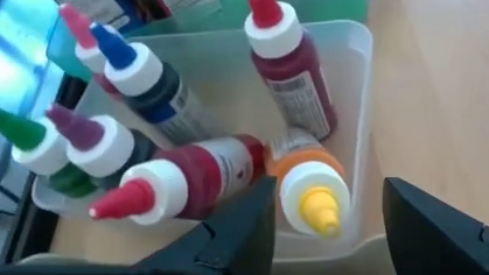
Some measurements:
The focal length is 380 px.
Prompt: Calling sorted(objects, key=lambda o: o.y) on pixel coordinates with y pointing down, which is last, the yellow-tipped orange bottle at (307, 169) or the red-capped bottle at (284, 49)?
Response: the yellow-tipped orange bottle

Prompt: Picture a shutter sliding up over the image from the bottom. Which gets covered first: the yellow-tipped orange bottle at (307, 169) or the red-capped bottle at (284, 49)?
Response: the yellow-tipped orange bottle

